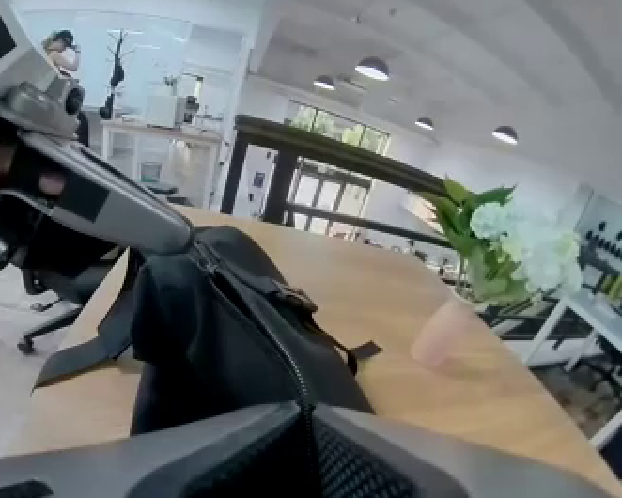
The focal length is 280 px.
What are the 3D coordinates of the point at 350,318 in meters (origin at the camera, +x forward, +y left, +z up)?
(0.471, -0.068, -0.118)

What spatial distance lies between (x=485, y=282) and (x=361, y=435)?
0.326 m

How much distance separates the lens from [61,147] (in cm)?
11.7

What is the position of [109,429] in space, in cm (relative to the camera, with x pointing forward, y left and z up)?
(19.1, 17.9, -15.8)

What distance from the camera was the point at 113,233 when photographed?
0.427 ft

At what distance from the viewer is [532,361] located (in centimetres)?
176.4

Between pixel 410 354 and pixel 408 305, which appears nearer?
pixel 410 354

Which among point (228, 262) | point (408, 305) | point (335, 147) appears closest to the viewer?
point (228, 262)

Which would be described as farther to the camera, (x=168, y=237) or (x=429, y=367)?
(x=429, y=367)

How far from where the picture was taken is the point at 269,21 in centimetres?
281.6

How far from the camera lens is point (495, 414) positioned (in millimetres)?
342

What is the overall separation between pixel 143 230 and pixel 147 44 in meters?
5.088

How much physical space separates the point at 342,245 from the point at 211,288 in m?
0.640

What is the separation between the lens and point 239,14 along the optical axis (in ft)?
11.997

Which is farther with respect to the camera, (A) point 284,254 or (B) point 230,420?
(A) point 284,254

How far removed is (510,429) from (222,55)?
5.411 meters

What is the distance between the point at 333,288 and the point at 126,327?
0.378m

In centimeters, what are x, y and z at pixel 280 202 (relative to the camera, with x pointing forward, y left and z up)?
(90.9, 9.7, 15.3)

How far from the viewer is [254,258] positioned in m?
0.259

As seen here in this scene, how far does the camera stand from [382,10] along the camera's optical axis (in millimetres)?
3517

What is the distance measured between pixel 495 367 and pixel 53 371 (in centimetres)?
66.5

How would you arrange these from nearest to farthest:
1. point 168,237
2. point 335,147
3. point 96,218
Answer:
point 96,218, point 168,237, point 335,147

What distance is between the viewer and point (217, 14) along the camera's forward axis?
11.791 ft
